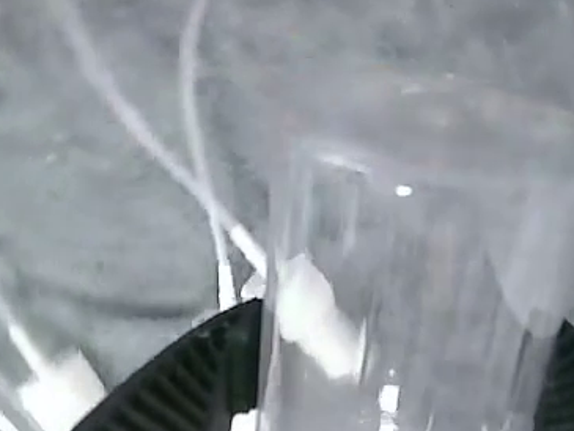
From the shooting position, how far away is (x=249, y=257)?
23.2cm

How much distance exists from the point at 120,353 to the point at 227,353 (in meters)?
0.14

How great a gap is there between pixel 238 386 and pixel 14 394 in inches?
6.50

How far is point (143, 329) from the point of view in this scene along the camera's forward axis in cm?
24.3

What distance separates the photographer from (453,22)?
8.02 inches

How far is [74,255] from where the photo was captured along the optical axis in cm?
24.0

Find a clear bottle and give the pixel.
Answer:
(433,186)

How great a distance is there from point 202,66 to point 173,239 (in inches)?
2.22

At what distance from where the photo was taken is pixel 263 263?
23.2cm

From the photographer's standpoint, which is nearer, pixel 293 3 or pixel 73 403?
pixel 293 3

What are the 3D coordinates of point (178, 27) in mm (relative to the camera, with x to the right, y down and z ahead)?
(-32, -56, 215)

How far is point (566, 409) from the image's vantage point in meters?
0.10

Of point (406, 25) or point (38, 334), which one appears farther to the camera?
point (38, 334)

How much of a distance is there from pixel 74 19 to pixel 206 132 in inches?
2.00

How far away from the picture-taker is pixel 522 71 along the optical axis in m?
0.20

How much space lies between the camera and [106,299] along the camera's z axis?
0.24m

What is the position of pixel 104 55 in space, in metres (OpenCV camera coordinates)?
(-0.055, -0.048, 0.220)
